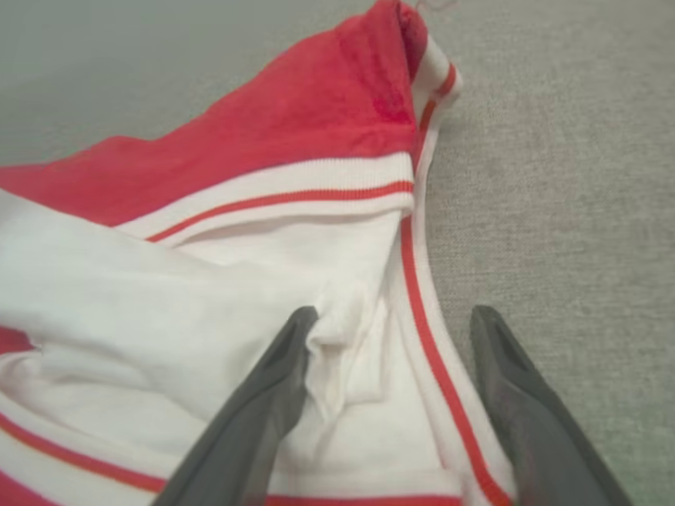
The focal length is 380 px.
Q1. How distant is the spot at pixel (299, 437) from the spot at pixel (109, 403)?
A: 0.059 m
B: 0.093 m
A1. A

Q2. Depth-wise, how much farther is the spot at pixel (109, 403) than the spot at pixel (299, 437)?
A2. 0.022 m

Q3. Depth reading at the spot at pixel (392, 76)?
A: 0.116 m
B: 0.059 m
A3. A

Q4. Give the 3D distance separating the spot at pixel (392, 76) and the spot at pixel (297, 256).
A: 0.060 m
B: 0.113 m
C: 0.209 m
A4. A

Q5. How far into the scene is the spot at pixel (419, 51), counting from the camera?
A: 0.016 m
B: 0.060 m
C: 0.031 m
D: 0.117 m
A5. D

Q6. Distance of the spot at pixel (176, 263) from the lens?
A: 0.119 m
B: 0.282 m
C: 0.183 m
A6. A

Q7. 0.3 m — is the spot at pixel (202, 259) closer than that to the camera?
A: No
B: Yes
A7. B

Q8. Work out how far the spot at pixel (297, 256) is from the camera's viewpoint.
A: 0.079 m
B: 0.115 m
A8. B

